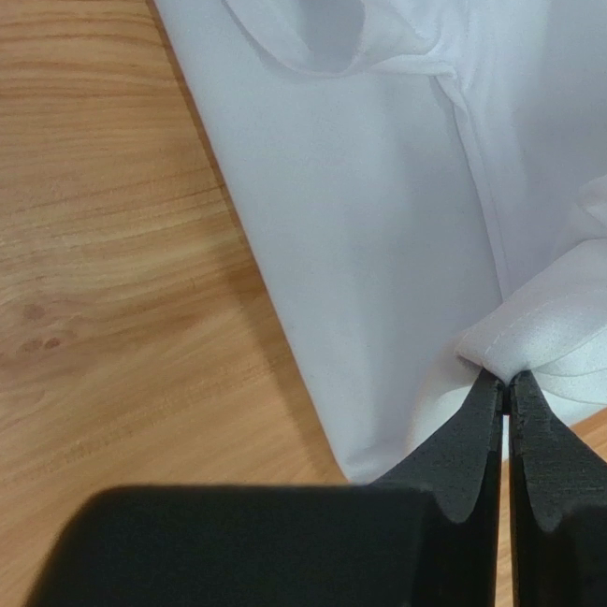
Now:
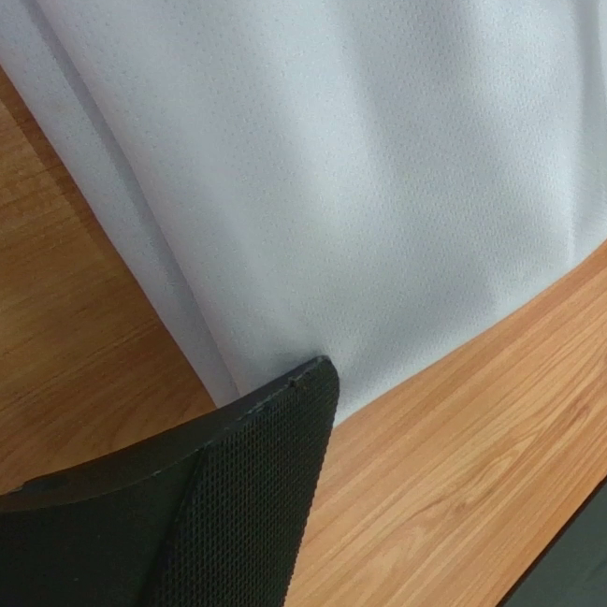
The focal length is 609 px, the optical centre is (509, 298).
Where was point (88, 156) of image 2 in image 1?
[301, 348]
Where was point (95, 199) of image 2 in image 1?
[301, 367]
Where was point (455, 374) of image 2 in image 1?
hidden
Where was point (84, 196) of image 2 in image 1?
[297, 366]
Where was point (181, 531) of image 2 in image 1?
on the gripper
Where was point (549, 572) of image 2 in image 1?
out of view
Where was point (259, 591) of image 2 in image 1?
on the gripper
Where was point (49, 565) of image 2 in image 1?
on the gripper
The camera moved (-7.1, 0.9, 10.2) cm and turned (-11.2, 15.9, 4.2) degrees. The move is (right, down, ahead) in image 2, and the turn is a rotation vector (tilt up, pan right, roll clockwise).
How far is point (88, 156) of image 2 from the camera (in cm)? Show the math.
Same point in image 1: (301, 348)
Lens distortion: too large to triangulate
Estimated depth ≈ 10.4 cm
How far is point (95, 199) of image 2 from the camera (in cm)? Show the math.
Same point in image 1: (301, 367)
Lens distortion: small
Corrected for the turn = (301, 367) rotated by (11.2, -15.9, -4.2) degrees = (90, 272)
Parallax in y = 272 − 199 = 73 px
Pixels from centre = 272 − 298 = -26 px
Depth = (focal length × move down − pixels from centre × move ahead) ÷ parallax = (609 × 0.9 − (-26) × 10.2) ÷ 73 = (548.1 − (-265.2)) ÷ 73 = 813.3 ÷ 73 = 11.1 cm
